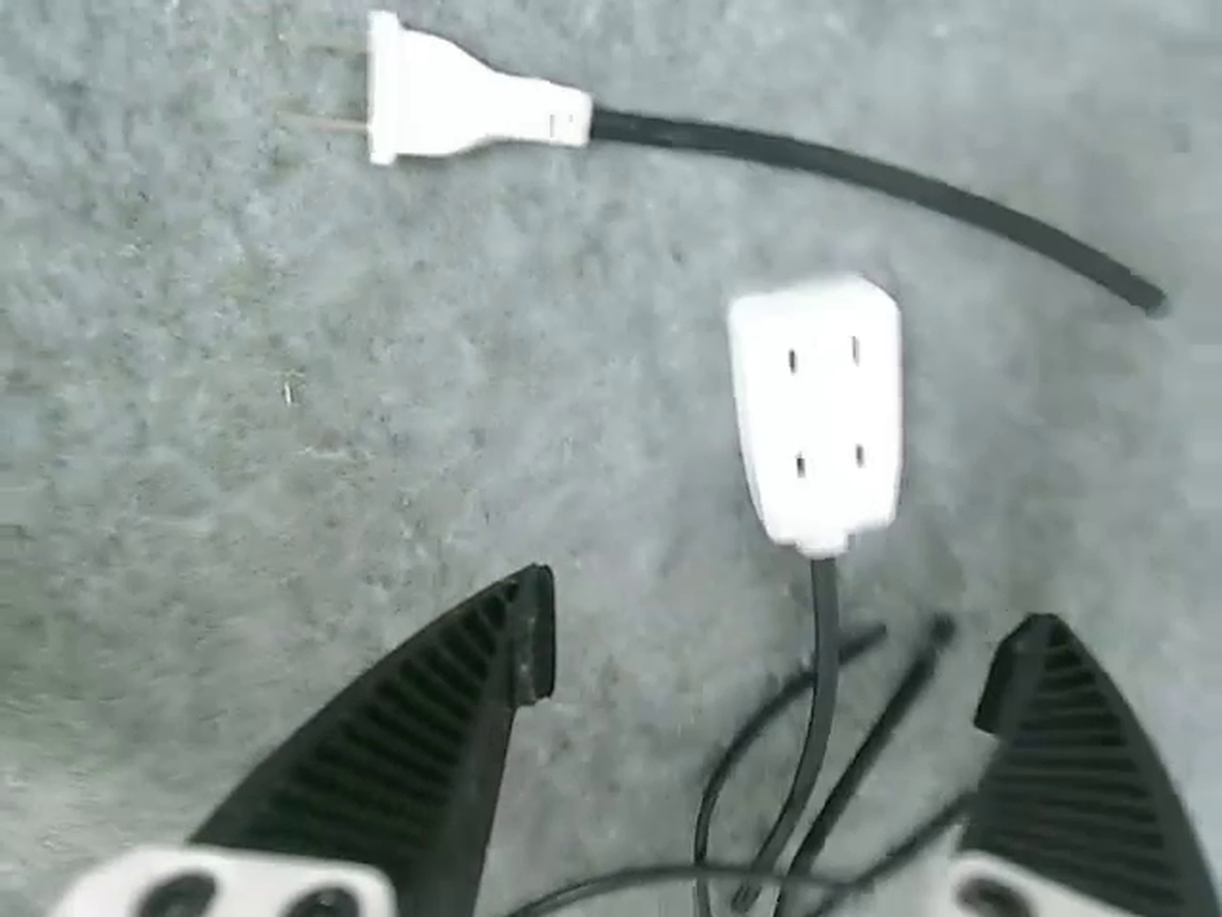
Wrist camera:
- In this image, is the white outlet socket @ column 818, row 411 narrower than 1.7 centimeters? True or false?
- False
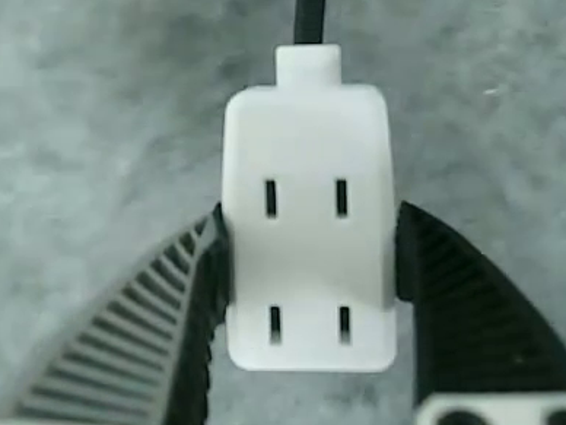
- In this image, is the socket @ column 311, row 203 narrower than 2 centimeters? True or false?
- False
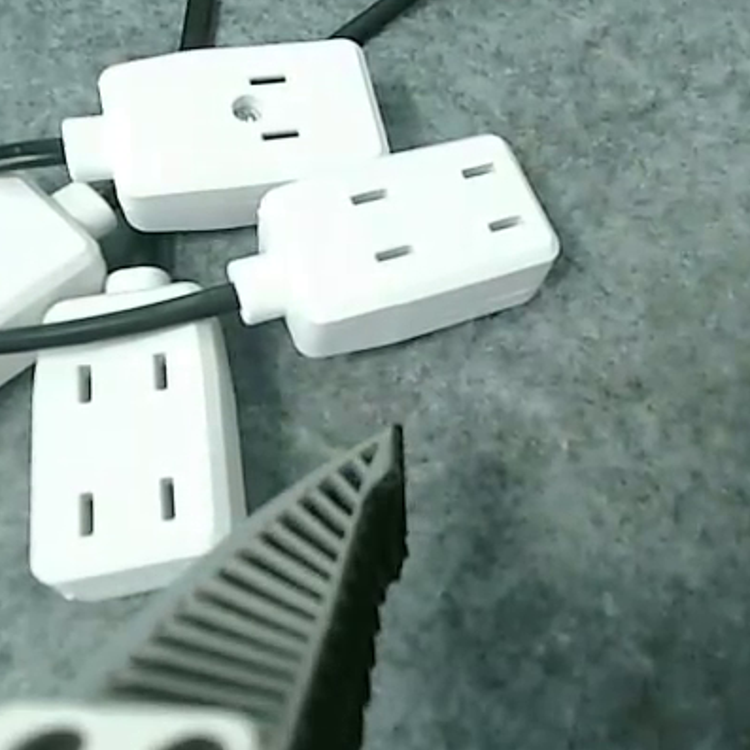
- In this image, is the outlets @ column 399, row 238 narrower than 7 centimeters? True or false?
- True
